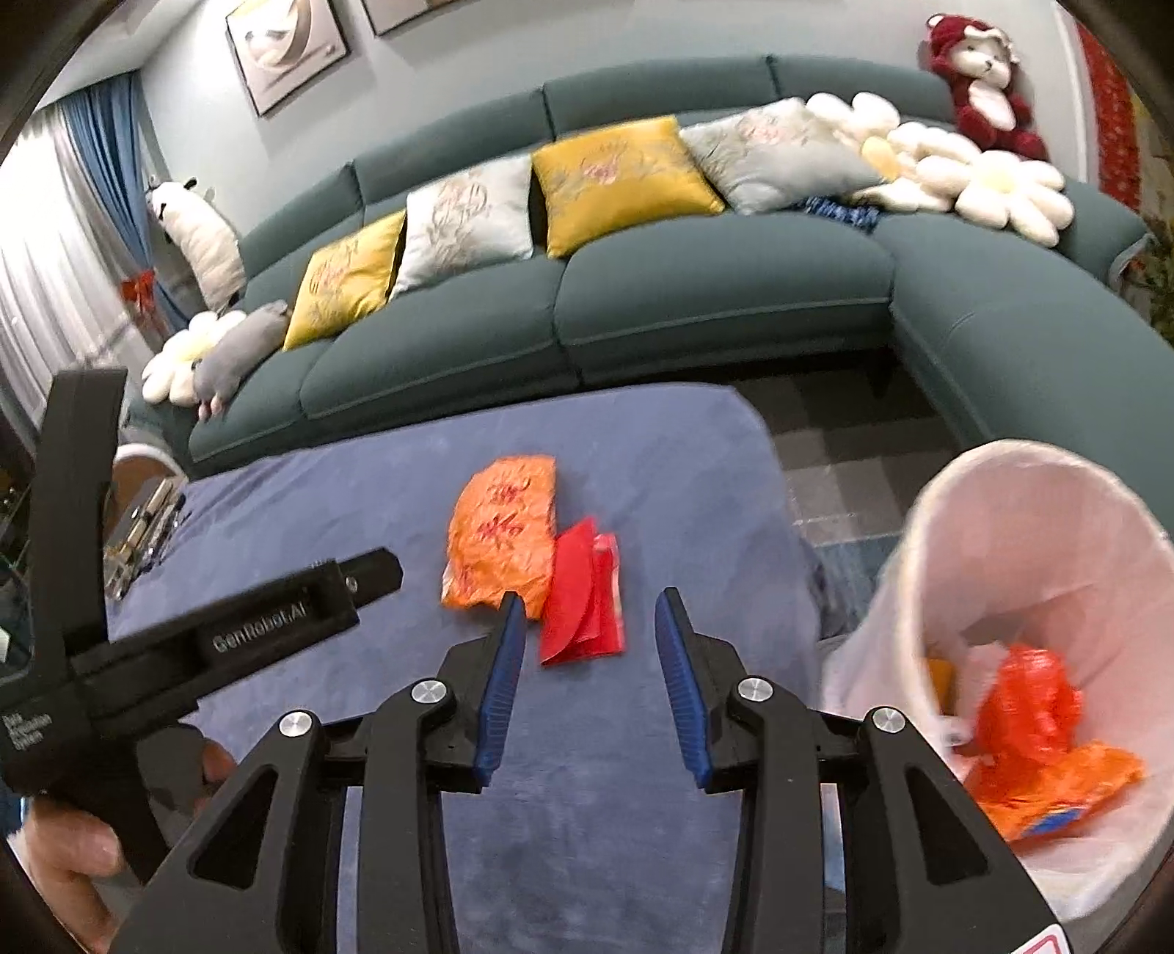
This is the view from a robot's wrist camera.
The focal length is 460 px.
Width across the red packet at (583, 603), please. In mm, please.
44 millimetres

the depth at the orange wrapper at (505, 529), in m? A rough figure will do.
0.32 metres

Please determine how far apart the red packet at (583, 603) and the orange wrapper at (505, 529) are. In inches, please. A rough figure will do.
3 inches

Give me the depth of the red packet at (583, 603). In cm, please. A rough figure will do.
26 centimetres

